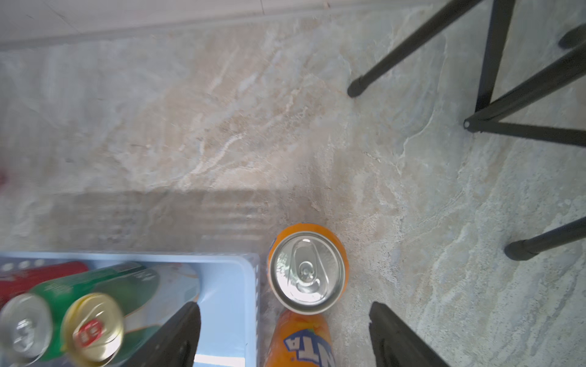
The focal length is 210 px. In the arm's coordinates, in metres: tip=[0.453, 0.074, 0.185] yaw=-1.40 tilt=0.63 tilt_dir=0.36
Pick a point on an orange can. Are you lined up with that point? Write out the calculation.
Orange can: at (308, 265)
Where the gripper would land, going straight down: (295, 282)
Offset right in the picture: about 0.009 m
Offset up in the picture: about 0.012 m
Picture right, in the arm's axes = (cos(yaw), sin(yaw)) = (cos(-1.40), sin(-1.40)) = (0.170, -0.985)
Picture up, in the arm's axes = (-sin(yaw), cos(yaw)) = (0.985, 0.170)
Move = offset right * picture right + offset up * picture up = 0.009 * (0.170, -0.985) + 0.012 * (0.985, 0.170) = (0.013, -0.007) m
New position = tip + move = (0.453, 0.074) + (0.013, -0.007) = (0.466, 0.067) m
Distance to move = sqrt(0.013^2 + (-0.007)^2) = 0.015 m
Lined up (within 0.02 m)? 0.015 < 0.02, so yes
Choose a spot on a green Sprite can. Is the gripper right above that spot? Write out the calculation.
Green Sprite can: at (62, 291)
Where the gripper would land, going straight down: (295, 282)
Offset right in the picture: about -0.216 m
Offset up in the picture: about -0.018 m
Picture right, in the arm's axes = (cos(yaw), sin(yaw)) = (cos(-1.40), sin(-1.40)) = (0.170, -0.985)
Picture up, in the arm's axes = (-sin(yaw), cos(yaw)) = (0.985, 0.170)
Move = offset right * picture right + offset up * picture up = -0.216 * (0.170, -0.985) + (-0.018) * (0.985, 0.170) = (-0.054, 0.210) m
New position = tip + move = (0.453, 0.074) + (-0.054, 0.210) = (0.399, 0.284) m
Distance to move = sqrt((-0.054)^2 + 0.210^2) = 0.217 m
Lined up (within 0.02 m)? 0.217 >= 0.02, so no
